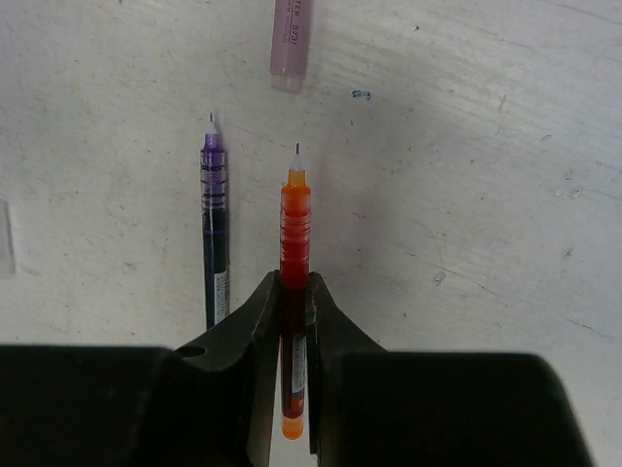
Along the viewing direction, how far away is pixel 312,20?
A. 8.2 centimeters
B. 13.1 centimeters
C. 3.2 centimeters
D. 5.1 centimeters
B. 13.1 centimeters
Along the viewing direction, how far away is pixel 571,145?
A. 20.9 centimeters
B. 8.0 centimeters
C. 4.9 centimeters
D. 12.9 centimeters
D. 12.9 centimeters
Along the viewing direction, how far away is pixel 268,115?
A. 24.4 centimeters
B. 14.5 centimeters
B. 14.5 centimeters
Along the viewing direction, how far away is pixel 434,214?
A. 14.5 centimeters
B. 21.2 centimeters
A. 14.5 centimeters
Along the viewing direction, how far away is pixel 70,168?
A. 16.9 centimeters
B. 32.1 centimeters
A. 16.9 centimeters
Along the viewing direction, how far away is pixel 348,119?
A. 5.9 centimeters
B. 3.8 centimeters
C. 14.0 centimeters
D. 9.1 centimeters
C. 14.0 centimeters
